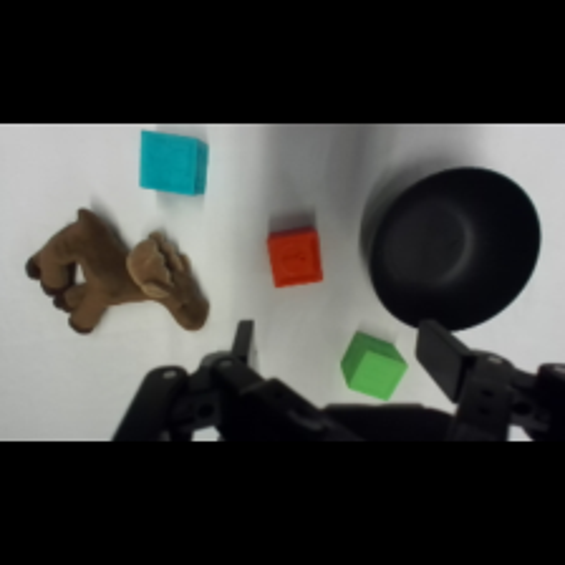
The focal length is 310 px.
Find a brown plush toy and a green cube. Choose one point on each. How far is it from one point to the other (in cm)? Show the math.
Brown plush toy: pixel (119, 271), depth ~ 36.4 cm
Green cube: pixel (374, 366), depth ~ 37.7 cm
Gap in the image plane ~ 32.9 cm
Depth gap = 37.7 - 36.4 = 1.3 cm
Total distance = sqrt(gap in the image plane**2 + depth gap**2) = sqrt(32.9**2 + 1.3**2) = 32.9 cm
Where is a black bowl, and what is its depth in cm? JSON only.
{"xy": [452, 245], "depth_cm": 38.4}
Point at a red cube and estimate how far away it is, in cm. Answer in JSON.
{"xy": [293, 258], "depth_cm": 34.1}
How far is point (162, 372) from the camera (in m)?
0.103
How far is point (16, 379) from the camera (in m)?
0.453
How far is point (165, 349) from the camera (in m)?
0.435
